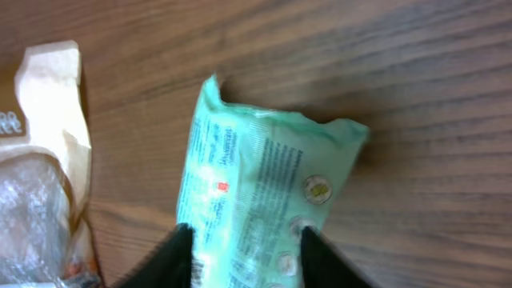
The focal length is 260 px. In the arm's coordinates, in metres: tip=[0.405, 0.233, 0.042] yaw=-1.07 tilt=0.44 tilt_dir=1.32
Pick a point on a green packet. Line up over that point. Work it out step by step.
Green packet: pixel (269, 162)
Spot straight below the gripper: (276, 205)
Offset right in the image ≈ -0.003 m
Offset up in the image ≈ 0.021 m
Image right, in the arm's axes = (cos(yaw), sin(yaw)) = (cos(-1.07), sin(-1.07)) = (0.480, -0.877)
Image up, in the arm's axes = (-sin(yaw), cos(yaw)) = (0.877, 0.480)
Move = offset right × image right + offset up × image up = -0.003 × (0.480, -0.877) + 0.021 × (0.877, 0.480) = (0.017, 0.013) m
Target = tip + move = (0.405, 0.233) + (0.017, 0.013) = (0.422, 0.246) m
Length of the move = √(0.017² + 0.013²) = 0.021 m
Lined up before moving (within 0.02 m)? 0.021 ≥ 0.02, so no
